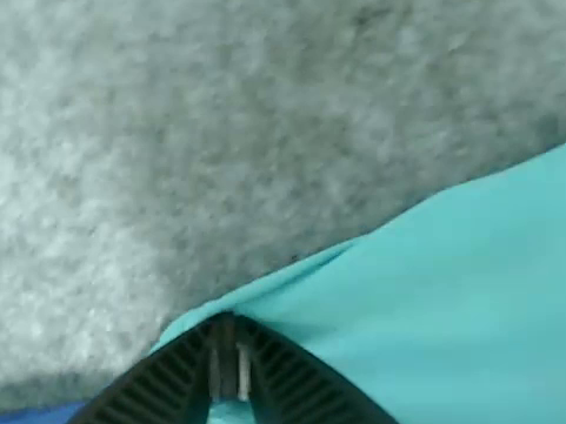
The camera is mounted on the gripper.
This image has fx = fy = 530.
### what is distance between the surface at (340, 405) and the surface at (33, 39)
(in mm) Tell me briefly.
Just about 92 millimetres.

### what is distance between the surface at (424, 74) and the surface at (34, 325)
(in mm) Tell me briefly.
Just about 103 millimetres.

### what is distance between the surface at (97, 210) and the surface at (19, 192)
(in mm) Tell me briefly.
Just about 17 millimetres.

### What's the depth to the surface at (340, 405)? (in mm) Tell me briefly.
95 millimetres.

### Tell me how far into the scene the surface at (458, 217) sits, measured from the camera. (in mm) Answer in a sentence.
I'd estimate 112 millimetres.

